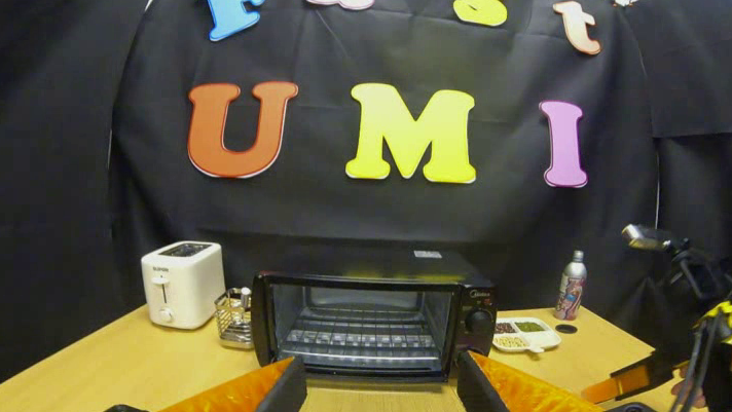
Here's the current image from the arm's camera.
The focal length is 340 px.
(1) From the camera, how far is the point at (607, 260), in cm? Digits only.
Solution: 76.2
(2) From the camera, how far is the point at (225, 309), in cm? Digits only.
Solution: 48.5
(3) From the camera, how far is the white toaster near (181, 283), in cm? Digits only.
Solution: 49.7
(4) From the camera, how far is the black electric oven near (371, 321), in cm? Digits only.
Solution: 54.8
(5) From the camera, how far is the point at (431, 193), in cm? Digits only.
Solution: 79.9
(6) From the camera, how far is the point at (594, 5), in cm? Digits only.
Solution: 78.4
